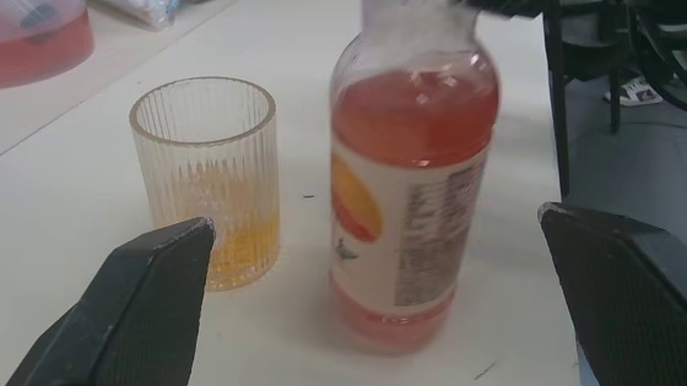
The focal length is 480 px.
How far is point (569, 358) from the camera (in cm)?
22.7
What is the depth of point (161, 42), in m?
0.513
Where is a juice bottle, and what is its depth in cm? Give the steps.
Pixel: (414, 85)
Edges: (331, 121), (493, 122)
Size in pixels = √((493 − 331)² + (122 − 121)²) = 162 px
True size ≈ 5.9 cm
Distance = focal length × true size / size in pixels = 480 × 5.9 / 162 = 17.5 cm
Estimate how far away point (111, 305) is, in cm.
6.3
